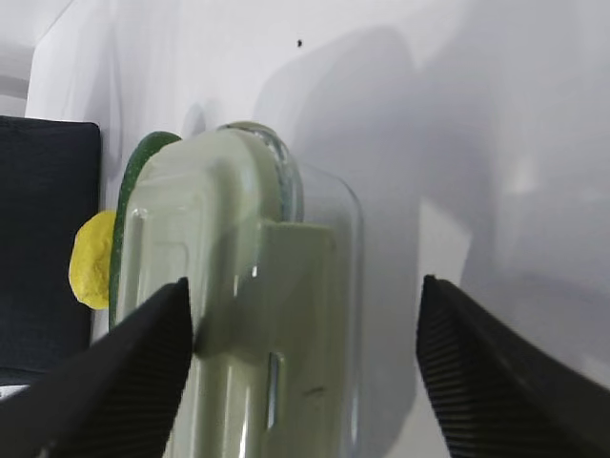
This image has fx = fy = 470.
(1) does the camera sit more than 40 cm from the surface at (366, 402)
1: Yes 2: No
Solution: 2
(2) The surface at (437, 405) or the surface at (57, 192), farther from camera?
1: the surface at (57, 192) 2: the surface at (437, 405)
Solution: 1
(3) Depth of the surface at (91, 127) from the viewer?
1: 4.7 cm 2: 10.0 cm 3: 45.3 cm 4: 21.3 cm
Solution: 3
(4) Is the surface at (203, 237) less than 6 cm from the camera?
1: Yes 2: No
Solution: 2
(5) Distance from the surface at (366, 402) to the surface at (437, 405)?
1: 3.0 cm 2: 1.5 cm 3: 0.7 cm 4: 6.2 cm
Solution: 4
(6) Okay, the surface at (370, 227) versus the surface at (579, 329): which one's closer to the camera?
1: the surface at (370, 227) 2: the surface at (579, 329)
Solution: 2
